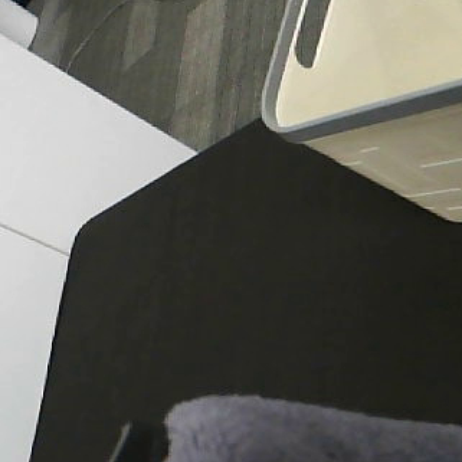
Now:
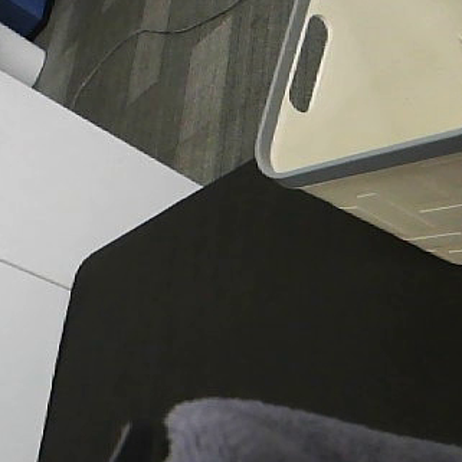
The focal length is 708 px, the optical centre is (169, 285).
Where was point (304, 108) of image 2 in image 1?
[308, 64]
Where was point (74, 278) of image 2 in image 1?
[72, 243]
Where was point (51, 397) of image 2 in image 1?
[50, 360]
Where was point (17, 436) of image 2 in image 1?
[18, 398]
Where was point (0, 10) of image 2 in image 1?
out of view
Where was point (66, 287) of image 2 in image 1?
[65, 252]
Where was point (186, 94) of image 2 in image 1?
[182, 61]
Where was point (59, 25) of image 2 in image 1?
out of view
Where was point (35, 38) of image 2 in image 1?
[27, 3]
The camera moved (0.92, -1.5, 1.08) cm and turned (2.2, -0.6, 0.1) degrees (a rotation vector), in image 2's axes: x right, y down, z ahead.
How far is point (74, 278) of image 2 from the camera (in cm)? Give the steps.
Same point in image 1: (72, 243)
Lens distortion: small
With the camera's turn undone = (72, 243) rotated by (-2.2, 0.6, -0.1) degrees = (80, 270)
Parallax in y = 270 - 278 = -8 px, too small to triangulate
Depth by eye ≈ 128.7 cm
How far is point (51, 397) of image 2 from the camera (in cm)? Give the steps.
Same point in image 1: (50, 360)
Lens distortion: small
With the camera's turn undone = (50, 360) rotated by (-2.2, 0.6, -0.1) degrees = (57, 388)
Parallax in y = 388 - 397 = -9 px, too small to triangulate
Depth by eye ≈ 115.4 cm
